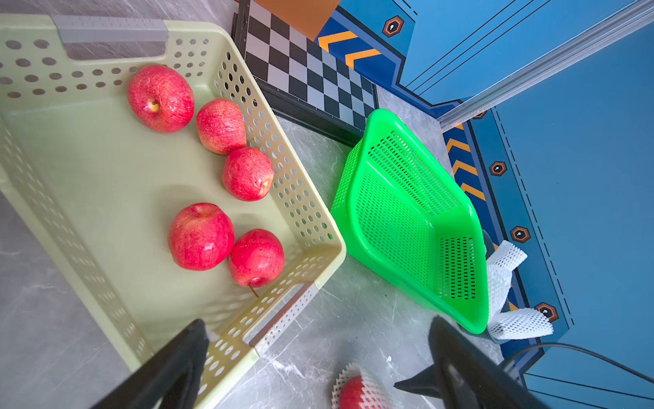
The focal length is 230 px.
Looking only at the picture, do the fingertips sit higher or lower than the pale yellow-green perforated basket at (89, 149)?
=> Lower.
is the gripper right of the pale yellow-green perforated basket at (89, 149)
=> Yes.
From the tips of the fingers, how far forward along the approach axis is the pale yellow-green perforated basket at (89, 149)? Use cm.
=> 16.1
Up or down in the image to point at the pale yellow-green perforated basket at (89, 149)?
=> up
